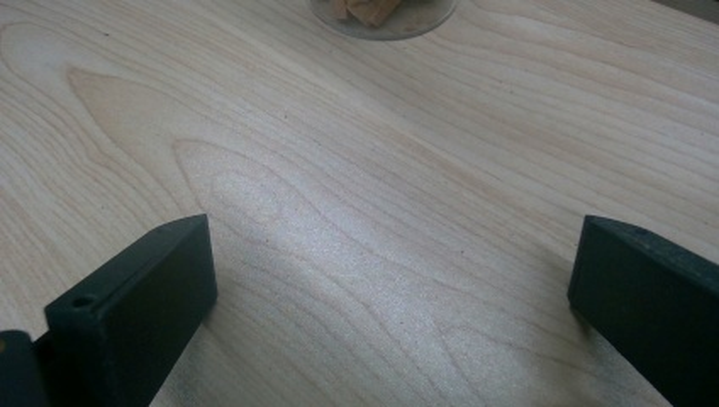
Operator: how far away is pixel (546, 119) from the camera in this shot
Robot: roughly 11.0 cm
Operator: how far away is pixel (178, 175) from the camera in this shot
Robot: roughly 10.2 cm
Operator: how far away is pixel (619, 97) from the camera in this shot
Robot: roughly 11.3 cm
